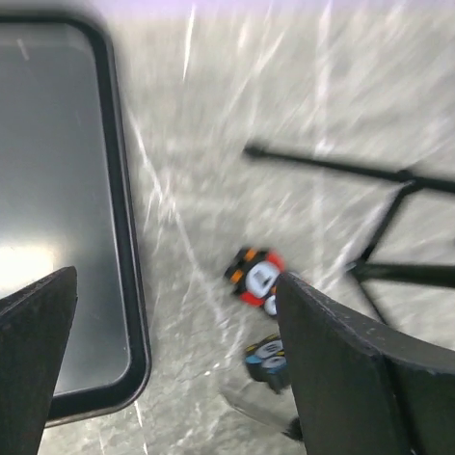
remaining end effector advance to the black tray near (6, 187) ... 14.8 cm
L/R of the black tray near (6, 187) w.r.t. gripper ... left
